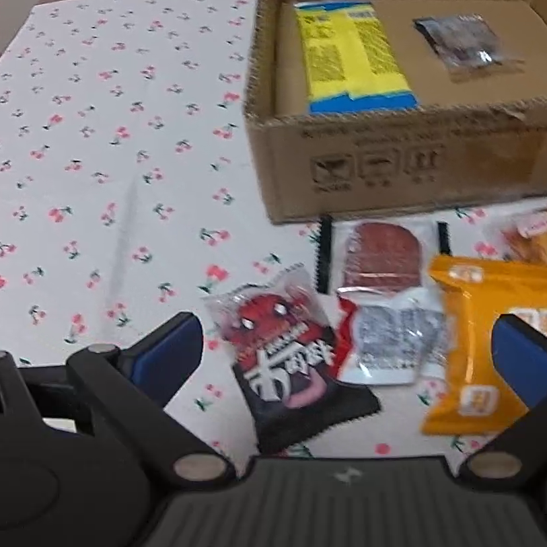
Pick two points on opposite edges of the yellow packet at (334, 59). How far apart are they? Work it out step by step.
True size ≈ 6.2 cm
Endpoints: (303, 64), (391, 50)
Size in pixels = √((391 − 303)² + (64 − 50)²) = 89 px
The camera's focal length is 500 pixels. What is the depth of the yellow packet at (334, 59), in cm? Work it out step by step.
Distance = focal length × true size / size in pixels = 500 × 6.2 / 89 = 34.8 cm
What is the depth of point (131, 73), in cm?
38.3
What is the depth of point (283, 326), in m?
0.228
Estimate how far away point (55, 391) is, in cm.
7.7
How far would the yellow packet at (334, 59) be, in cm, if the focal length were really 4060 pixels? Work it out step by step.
Distance = focal length × true size / size in pixels = 4060 × 6.2 / 89 = 282.8 cm
